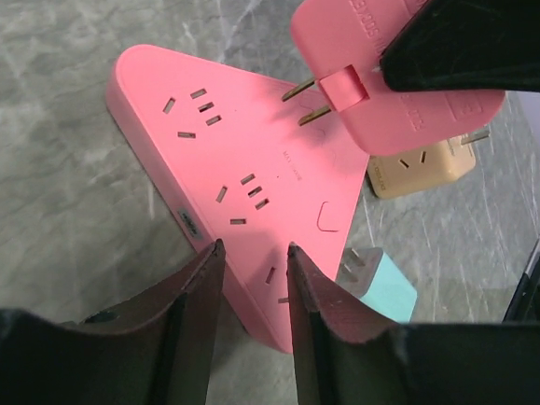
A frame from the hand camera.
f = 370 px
**After rotating the image a quarter turn to the left, would the brass prong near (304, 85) sit below or above the plug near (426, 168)?**
Below

**If this image were rotated 180 degrees, on which side of the brass prong would the plug be, left or right?**
Left

